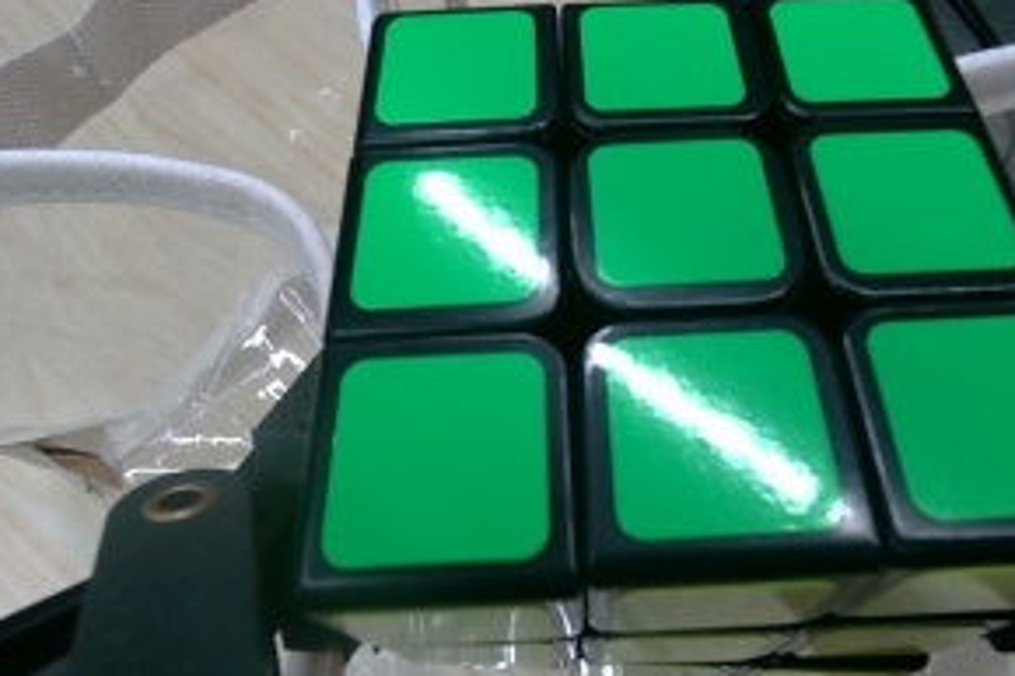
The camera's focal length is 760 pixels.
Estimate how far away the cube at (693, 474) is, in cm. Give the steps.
Actual span: about 2.1 cm
Endpoints: (590, 480), (855, 467)
Span in the image = sqrt((855 - 590)^2 + (480 - 467)^2) = 265 px
Depth = focal length * actual span / span in the image = 760 * 2.1 / 265 = 6.0 cm
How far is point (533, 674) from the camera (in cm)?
25.3
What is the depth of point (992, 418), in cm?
6.3
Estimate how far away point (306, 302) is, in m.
0.320
